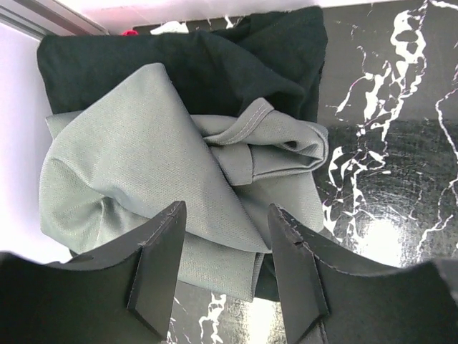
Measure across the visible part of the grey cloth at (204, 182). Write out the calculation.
Physical span ≈ 20.1 cm
Opposite edges: (54, 140), (322, 215)
Apparent span = √((322 − 54)² + (215 − 140)²) = 278 px
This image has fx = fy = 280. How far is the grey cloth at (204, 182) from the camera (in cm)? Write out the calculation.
Distance from the camera = focal length × physical span / apparent span = 280 × 20.1 / 278 = 20.2 cm
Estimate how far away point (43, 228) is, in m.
0.24
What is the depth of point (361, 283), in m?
0.05
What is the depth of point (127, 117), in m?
0.20
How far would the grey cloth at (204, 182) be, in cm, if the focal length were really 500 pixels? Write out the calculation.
Distance from the camera = focal length × physical span / apparent span = 500 × 20.1 / 278 = 36.2 cm
